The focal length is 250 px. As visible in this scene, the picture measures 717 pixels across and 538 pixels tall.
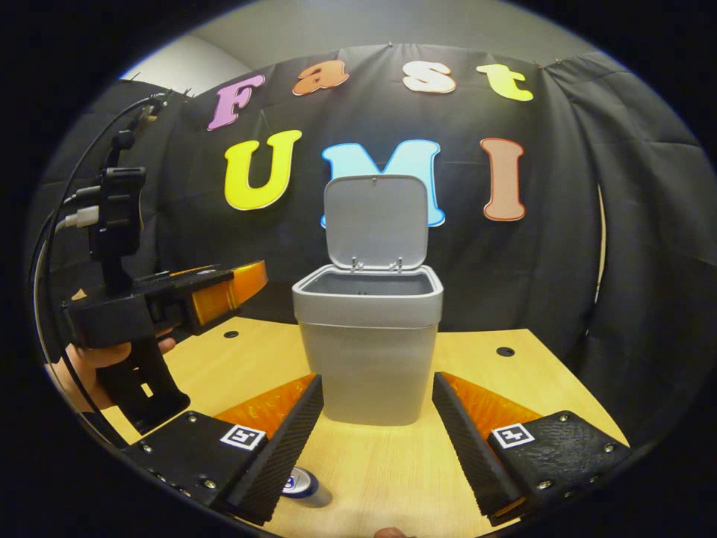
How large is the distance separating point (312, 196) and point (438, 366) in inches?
24.48

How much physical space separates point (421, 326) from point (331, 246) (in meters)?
0.266

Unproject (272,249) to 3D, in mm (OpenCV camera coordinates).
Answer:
(-275, -69, 723)

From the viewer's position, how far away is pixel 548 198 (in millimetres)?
531

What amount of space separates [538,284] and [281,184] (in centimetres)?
88.2

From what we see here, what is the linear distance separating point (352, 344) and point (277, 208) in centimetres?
57.2

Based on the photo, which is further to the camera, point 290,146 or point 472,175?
point 290,146

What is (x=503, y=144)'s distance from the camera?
523 millimetres

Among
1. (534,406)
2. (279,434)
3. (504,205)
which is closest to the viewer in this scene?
(279,434)

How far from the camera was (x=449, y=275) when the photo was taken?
2.158 feet

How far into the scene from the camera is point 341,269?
1.542 ft

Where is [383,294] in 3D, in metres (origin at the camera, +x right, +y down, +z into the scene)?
(0.050, 0.058, 0.473)

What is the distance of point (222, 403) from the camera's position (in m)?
0.335

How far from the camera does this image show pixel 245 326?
0.742 meters

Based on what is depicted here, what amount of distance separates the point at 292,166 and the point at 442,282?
0.609 m

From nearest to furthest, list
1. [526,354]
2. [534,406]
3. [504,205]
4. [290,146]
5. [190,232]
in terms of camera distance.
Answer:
[534,406] → [526,354] → [504,205] → [290,146] → [190,232]

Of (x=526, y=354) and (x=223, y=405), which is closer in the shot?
(x=223, y=405)

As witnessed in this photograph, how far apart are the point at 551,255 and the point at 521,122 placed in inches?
20.35

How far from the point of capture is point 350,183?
0.408 m

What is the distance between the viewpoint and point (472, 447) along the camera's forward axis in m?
0.062

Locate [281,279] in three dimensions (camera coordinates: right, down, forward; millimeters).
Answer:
(-250, 35, 741)

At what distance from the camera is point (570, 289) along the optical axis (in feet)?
1.838

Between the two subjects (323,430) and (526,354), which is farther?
(526,354)
